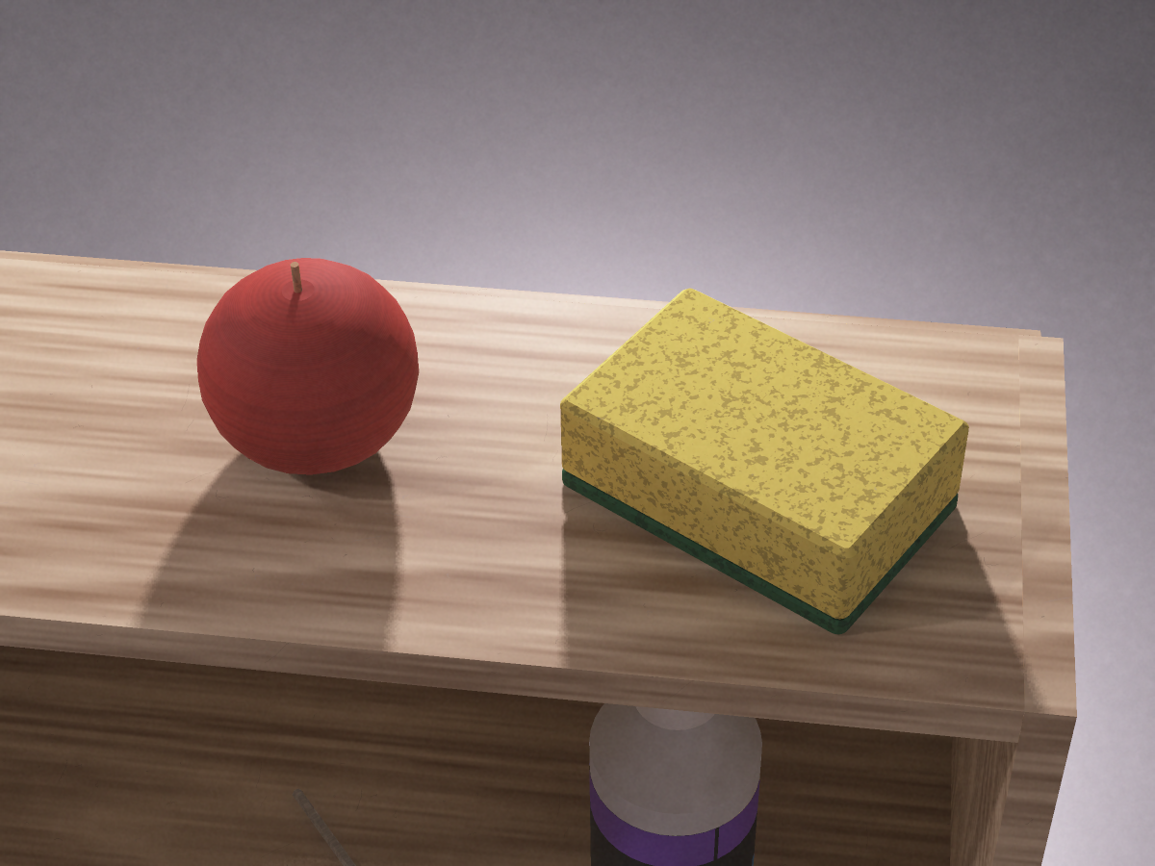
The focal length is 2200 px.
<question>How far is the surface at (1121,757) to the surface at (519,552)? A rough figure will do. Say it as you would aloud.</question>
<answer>Five hundred seventy-one millimetres.</answer>
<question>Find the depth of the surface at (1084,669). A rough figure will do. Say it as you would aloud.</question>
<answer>One thousand one hundred seventy-eight millimetres.</answer>
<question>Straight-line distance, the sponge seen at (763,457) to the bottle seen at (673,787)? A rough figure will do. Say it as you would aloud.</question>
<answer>One hundred forty-eight millimetres.</answer>
